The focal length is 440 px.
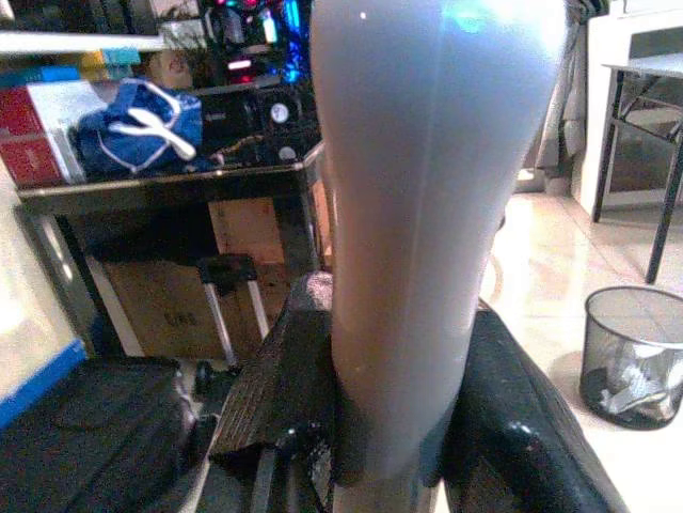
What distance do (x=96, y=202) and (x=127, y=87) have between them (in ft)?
0.877

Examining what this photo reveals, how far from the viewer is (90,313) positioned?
113.0 cm

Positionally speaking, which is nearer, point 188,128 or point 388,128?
point 388,128

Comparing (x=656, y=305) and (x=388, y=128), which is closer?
(x=388, y=128)

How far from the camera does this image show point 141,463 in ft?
2.755

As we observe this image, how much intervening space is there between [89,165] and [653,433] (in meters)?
1.423

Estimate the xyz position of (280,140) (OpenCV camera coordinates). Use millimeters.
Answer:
(-171, -292, 1122)

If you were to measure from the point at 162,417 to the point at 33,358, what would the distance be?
1.276ft

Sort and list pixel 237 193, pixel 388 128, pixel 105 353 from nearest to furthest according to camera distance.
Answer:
pixel 388 128 < pixel 237 193 < pixel 105 353

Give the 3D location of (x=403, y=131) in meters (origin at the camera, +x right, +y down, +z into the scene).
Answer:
(0.007, -0.015, 0.053)

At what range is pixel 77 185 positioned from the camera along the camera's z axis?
944mm

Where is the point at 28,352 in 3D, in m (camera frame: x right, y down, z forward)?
(-0.744, 0.229, 1.009)

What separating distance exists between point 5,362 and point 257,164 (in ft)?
2.361

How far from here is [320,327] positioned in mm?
69

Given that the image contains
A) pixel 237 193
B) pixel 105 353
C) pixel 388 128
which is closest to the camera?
pixel 388 128

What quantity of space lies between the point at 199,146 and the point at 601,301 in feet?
3.489

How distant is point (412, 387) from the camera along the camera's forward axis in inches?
2.30

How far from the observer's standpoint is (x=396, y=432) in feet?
0.205

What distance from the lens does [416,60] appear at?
4.9cm

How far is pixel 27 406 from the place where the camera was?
946 millimetres

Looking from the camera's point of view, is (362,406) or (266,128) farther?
(266,128)

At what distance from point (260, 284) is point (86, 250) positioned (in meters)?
0.462

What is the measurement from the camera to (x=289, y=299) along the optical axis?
76mm
